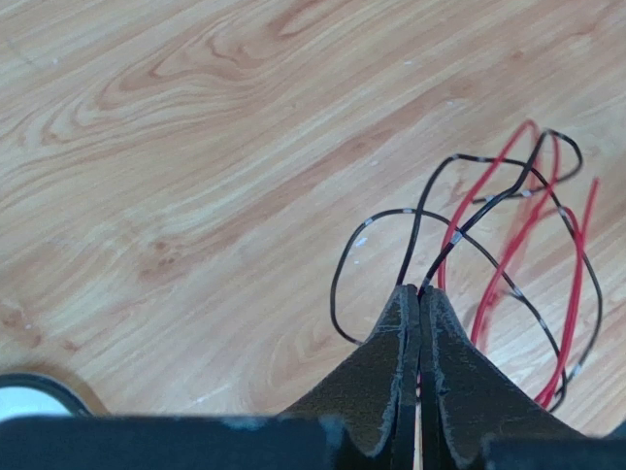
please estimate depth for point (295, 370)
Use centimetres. 41.2cm
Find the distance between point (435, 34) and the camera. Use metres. 0.433m
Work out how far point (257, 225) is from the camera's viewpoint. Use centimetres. 41.8cm
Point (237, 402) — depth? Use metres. 0.409m
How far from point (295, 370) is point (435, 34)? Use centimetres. 24.8cm
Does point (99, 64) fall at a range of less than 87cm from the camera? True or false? true
